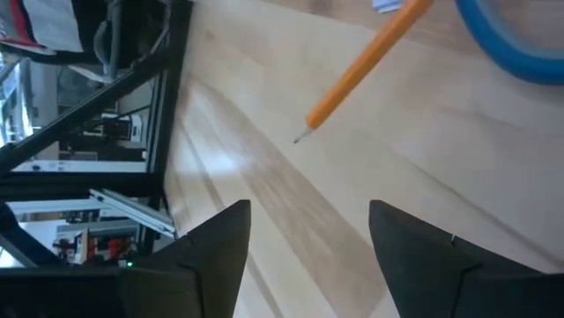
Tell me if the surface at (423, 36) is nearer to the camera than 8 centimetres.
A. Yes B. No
B. No
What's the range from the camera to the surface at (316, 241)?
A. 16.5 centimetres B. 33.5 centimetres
A. 16.5 centimetres
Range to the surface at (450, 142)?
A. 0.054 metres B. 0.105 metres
B. 0.105 metres
